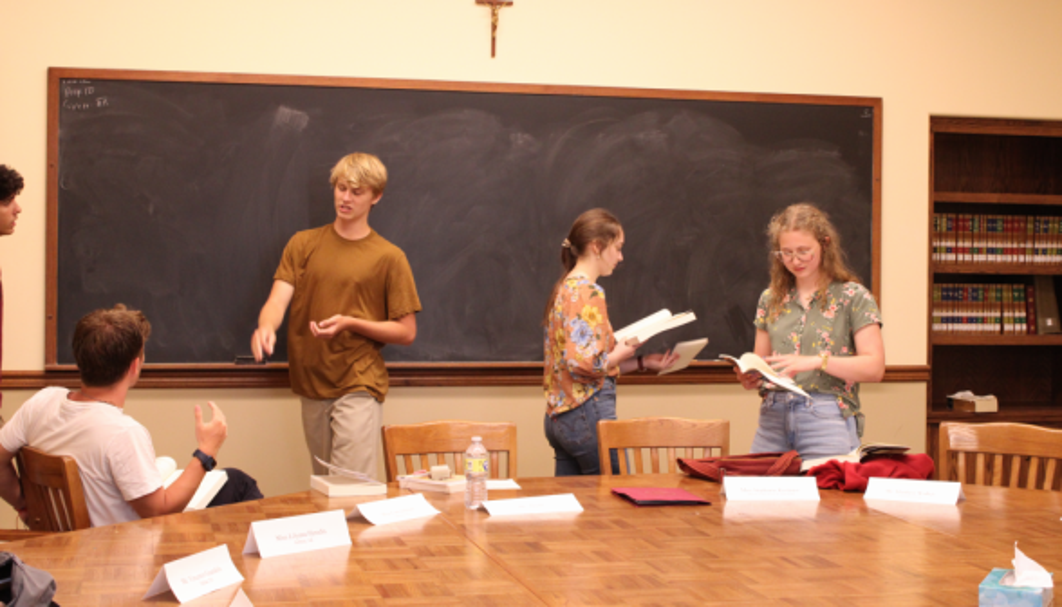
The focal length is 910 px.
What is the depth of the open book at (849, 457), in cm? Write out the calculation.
Edge pixels: (801, 464), (908, 446)
Actual size ≈ 32.3 cm
Size in pixels = √((908 − 801)² + (464 − 446)²) = 109 px
Distance from the camera = focal length × actual size ÷ size in pixels = 910 × 32.3 ÷ 109 = 269.7 cm
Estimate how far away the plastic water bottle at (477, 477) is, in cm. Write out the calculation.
Edge pixels: (476, 436), (476, 509)
Actual size ≈ 18.9 cm
Size in pixels = 509 − 436 = 73 px
Distance from the camera = focal length × actual size ÷ size in pixels = 910 × 18.9 ÷ 73 = 235.6 cm
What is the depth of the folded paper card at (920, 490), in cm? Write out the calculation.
Edge pixels: (865, 491), (964, 496)
Actual size ≈ 27.3 cm
Size in pixels = √((964 − 865)² + (496 − 491)²) = 99 px
Distance from the camera = focal length × actual size ÷ size in pixels = 910 × 27.3 ÷ 99 = 250.9 cm
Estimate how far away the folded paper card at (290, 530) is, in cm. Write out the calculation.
Edge pixels: (245, 542), (347, 526)
Actual size ≈ 21.5 cm
Size in pixels = √((347 − 245)² + (542 − 526)²) = 103 px
Distance from the camera = focal length × actual size ÷ size in pixels = 910 × 21.5 ÷ 103 = 190.0 cm
